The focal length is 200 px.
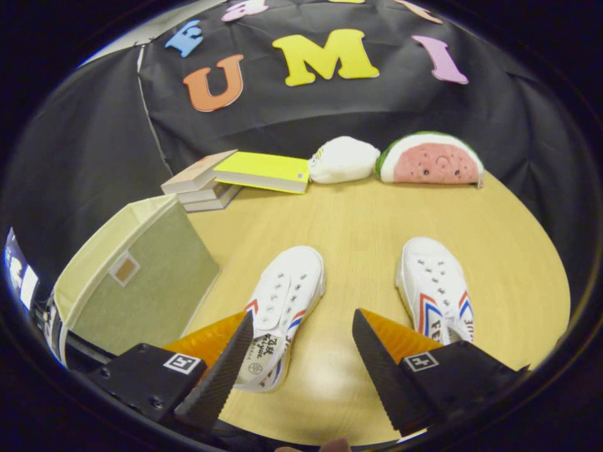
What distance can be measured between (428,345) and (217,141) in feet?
3.308

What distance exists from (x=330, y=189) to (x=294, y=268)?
0.337 metres

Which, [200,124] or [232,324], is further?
[200,124]

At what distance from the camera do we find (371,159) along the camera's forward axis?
1.584 feet

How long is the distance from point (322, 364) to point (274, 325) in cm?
8.8

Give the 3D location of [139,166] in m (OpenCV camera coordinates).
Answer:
(-0.842, -0.361, 0.750)

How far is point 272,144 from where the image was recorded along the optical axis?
2.547ft

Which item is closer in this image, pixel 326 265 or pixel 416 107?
pixel 326 265

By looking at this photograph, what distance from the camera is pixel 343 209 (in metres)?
0.439

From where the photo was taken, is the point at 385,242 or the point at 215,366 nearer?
the point at 215,366

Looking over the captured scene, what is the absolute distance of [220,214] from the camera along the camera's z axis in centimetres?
52.2

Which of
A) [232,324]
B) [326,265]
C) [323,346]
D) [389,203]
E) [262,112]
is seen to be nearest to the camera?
[232,324]

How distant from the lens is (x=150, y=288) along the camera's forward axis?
196 mm

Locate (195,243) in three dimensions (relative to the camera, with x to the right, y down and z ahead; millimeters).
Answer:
(-166, 31, 284)

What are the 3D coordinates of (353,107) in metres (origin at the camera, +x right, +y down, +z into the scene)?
(0.189, -0.507, 0.606)

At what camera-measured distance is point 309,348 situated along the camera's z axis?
0.204 meters

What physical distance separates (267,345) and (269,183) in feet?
1.464

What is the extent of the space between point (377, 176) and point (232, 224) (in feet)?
1.390

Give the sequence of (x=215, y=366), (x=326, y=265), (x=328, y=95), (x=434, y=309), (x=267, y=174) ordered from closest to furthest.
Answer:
1. (x=215, y=366)
2. (x=434, y=309)
3. (x=326, y=265)
4. (x=267, y=174)
5. (x=328, y=95)

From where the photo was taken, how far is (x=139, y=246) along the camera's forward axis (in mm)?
186

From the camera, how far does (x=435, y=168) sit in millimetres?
411

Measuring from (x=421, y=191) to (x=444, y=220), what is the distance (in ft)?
0.429

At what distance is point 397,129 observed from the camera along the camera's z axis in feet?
2.028
